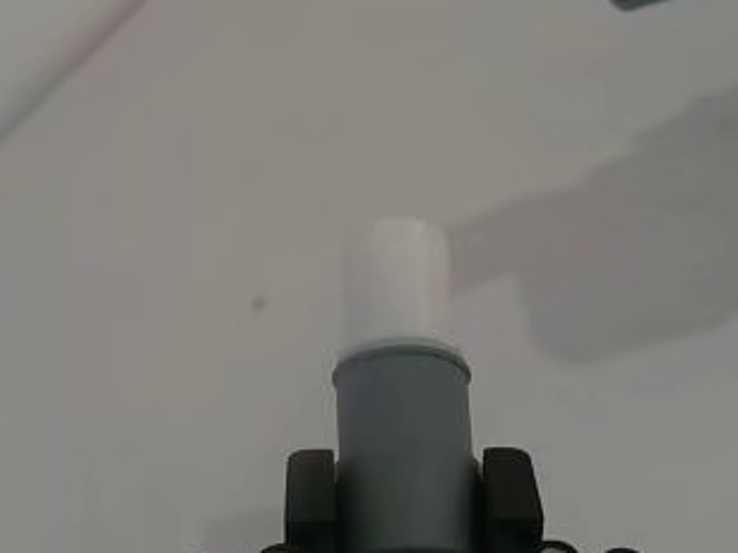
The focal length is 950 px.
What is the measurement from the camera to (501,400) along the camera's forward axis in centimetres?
28.7

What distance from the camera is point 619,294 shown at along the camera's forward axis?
301mm

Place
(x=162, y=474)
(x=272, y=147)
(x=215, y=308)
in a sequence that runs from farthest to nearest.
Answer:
1. (x=272, y=147)
2. (x=215, y=308)
3. (x=162, y=474)

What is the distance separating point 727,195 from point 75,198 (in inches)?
10.12

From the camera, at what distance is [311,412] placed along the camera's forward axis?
0.991ft

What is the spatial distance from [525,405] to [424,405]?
126 mm

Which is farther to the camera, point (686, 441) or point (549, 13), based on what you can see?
point (549, 13)

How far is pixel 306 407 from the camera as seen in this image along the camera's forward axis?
304 millimetres

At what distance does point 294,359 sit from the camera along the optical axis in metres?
0.316

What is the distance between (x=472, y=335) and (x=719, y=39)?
0.522 feet

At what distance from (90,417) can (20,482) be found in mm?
31

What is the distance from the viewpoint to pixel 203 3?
476 mm

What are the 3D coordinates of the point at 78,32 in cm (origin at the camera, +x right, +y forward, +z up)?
(-13.9, 46.5, 11.6)

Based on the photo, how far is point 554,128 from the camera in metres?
0.358

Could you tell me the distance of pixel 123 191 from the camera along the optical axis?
398 mm

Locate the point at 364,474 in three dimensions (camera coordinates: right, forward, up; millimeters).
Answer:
(-1, 159, -34)

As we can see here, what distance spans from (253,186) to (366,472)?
234 mm

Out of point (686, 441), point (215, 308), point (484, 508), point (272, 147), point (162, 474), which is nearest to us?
point (484, 508)

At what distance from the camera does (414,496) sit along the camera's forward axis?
0.156m

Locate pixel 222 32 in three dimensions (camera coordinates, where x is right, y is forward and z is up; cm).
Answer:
(-6.9, 45.7, 11.3)

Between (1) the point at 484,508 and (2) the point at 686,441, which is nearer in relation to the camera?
(1) the point at 484,508

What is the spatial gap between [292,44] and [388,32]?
0.044 m

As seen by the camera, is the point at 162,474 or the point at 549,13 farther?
the point at 549,13
